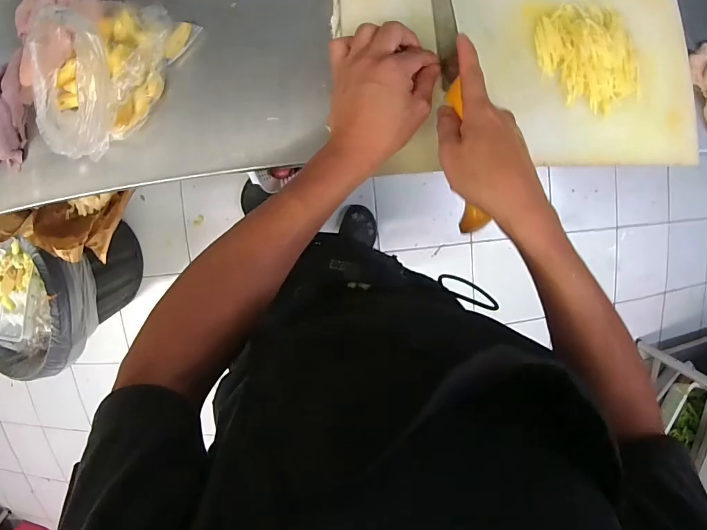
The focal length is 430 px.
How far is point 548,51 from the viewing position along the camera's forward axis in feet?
1.271

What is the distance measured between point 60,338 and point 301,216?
759 millimetres

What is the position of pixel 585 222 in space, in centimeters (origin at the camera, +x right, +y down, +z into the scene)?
(82.3, -14.8, 135.3)

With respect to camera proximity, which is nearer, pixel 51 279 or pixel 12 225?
pixel 12 225

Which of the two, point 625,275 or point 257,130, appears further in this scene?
point 625,275

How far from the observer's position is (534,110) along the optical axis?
405 millimetres

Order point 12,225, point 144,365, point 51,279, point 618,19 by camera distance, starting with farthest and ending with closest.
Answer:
point 51,279 → point 12,225 → point 618,19 → point 144,365

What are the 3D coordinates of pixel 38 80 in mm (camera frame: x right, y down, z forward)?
(-339, -190, 329)

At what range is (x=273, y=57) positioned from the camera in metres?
0.399

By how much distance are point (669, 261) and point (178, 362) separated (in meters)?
1.839

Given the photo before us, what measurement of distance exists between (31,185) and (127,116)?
0.167 metres

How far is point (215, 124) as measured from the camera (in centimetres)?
41.2

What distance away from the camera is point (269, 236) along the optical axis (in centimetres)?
30.8

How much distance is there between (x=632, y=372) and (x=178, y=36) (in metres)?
0.532

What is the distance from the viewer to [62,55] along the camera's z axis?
332 millimetres

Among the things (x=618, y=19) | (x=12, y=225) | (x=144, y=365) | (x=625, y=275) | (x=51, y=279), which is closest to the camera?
(x=144, y=365)

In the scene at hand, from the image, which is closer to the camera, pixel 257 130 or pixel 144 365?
pixel 144 365

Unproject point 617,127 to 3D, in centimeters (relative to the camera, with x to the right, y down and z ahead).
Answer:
(30.3, -15.8, 40.4)

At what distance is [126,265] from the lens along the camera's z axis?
116.1cm

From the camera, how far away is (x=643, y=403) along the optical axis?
277 mm

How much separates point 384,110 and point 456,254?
3.576ft

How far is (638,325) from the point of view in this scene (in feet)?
4.821

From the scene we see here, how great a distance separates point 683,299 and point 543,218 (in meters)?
1.762
